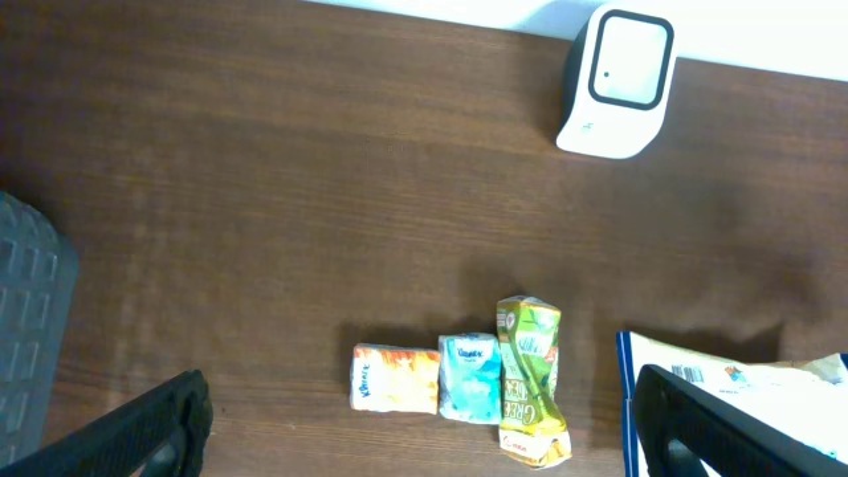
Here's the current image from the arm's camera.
Across and up/down, how far is the green packet at [534, 431] from where the TCP is pointing?
right by 8.8 cm, down by 22.0 cm
Determine the left-right offset of the small teal packet at [469, 371] from the fingertips.
right by 3.7 cm
How far does the TCP still need to travel forward to reach the level of the small teal packet at [469, 371]?
21.0 cm
